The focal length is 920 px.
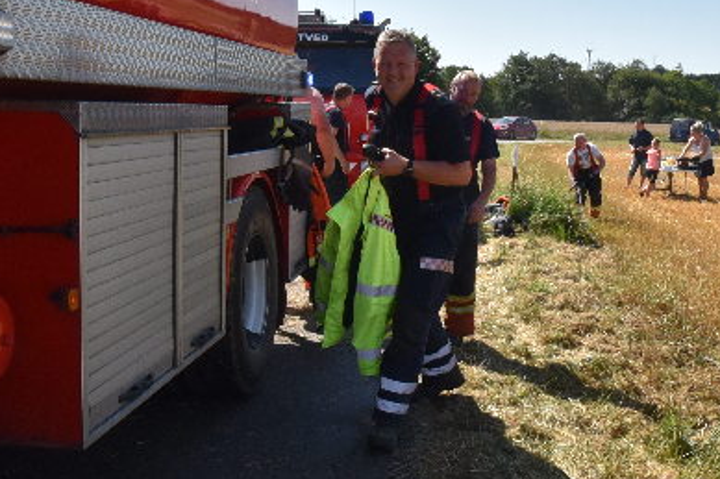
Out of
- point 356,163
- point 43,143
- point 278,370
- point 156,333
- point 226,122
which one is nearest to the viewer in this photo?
point 43,143

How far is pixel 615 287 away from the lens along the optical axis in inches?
322

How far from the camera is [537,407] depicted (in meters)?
5.27

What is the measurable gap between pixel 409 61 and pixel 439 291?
3.89ft

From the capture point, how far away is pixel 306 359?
6.40 metres

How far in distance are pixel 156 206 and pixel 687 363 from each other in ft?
12.3

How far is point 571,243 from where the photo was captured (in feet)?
35.9

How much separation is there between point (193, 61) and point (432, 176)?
1.29 meters

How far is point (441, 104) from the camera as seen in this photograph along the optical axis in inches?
182

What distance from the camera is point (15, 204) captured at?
10.7ft

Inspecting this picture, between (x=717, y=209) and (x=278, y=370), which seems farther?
(x=717, y=209)

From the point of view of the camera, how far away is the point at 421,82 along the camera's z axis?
481cm

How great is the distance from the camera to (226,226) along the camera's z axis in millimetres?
4874

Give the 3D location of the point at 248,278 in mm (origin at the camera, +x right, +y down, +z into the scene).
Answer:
(-673, 236, 5664)

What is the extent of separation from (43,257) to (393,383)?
6.62 feet

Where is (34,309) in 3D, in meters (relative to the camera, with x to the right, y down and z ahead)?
(-1.14, 0.25, 3.31)

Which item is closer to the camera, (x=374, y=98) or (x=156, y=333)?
(x=156, y=333)

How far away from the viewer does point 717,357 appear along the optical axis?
6.01 meters

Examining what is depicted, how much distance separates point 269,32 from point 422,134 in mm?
1678

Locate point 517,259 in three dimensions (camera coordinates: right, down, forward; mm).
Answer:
(1709, 220, 9859)

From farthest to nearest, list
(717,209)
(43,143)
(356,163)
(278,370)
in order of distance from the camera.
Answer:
(717,209) → (356,163) → (278,370) → (43,143)

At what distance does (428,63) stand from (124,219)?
11308 millimetres
